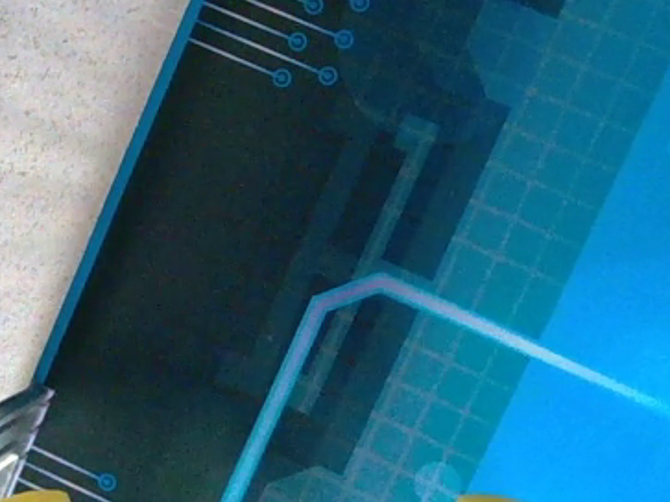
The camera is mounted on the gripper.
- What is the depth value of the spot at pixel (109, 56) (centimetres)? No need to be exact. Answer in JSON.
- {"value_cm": 49}
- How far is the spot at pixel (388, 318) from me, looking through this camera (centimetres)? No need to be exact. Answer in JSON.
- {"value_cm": 69}
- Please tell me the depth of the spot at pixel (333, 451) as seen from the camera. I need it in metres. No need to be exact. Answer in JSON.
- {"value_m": 0.69}
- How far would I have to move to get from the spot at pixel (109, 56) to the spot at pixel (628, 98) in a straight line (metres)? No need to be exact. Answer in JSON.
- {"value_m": 0.46}
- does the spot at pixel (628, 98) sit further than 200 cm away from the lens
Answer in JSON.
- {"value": false}
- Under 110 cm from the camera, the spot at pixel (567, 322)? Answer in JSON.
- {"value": true}
